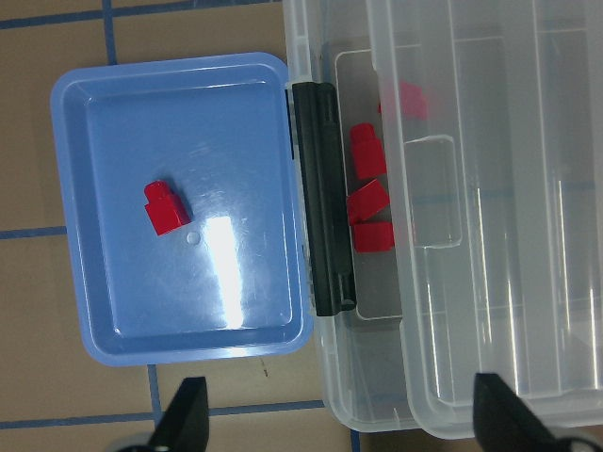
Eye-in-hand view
Query: After a 16 centimeters push forward along its pointing axis, is the end effector still shy of the red block seen at column 166, row 211? Reply YES or NO.
Result: YES
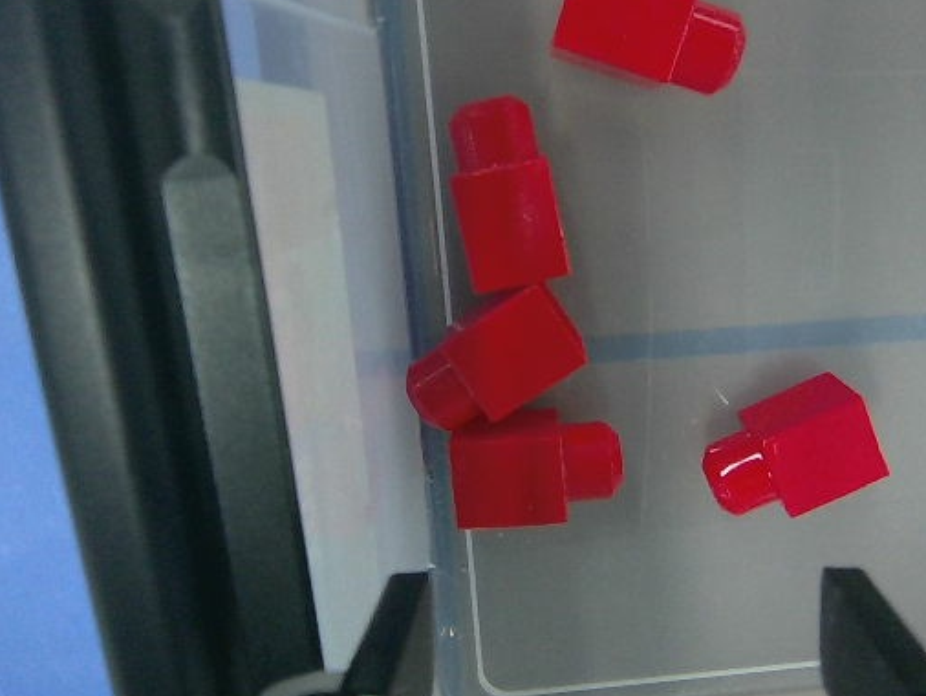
Query: After a 30 centimeters push forward along its pointing axis, is the end effector still shy of the red block seen at column 802, row 453? Reply YES or NO.
Result: NO
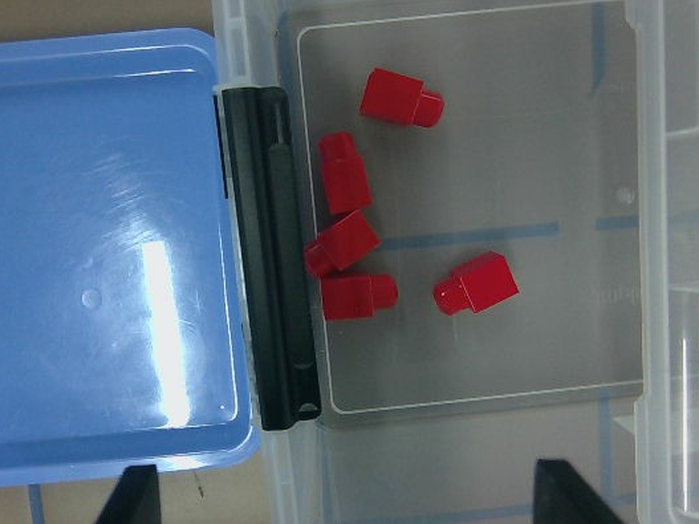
Query: After a 60 centimeters push forward along its pointing axis, is the end effector still shy of the red block seen at column 479, row 284? Reply YES or NO.
Result: NO
